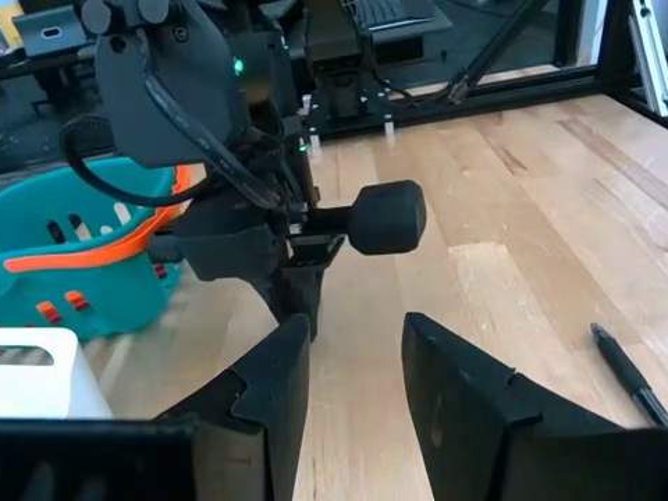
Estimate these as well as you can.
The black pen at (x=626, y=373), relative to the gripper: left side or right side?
Right
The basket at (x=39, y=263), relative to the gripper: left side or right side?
Left
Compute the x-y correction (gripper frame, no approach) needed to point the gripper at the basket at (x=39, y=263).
19.3 cm left, 5.0 cm down
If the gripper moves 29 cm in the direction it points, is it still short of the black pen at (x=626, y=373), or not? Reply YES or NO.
NO
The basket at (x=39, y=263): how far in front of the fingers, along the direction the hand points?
17.7 cm
